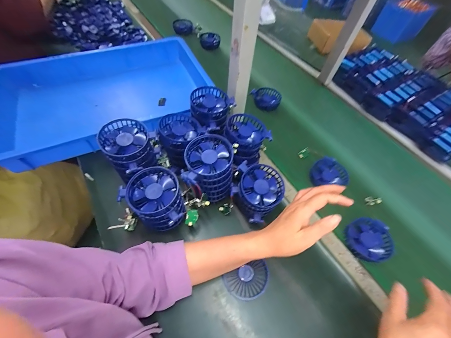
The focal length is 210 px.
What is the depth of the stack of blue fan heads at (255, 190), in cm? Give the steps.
Opposite edges: (277, 171), (241, 212)
True size ≈ 12.0 cm
Size in pixels = √((277 − 241)² + (212 − 171)²) = 55 px
Distance from the camera = focal length × true size / size in pixels = 210 × 12.0 / 55 = 45.8 cm
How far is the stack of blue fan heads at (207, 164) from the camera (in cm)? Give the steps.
Opposite edges: (210, 133), (210, 202)
True size ≈ 14.8 cm
Size in pixels = 202 − 133 = 69 px
Distance from the camera = focal length × true size / size in pixels = 210 × 14.8 / 69 = 45.0 cm
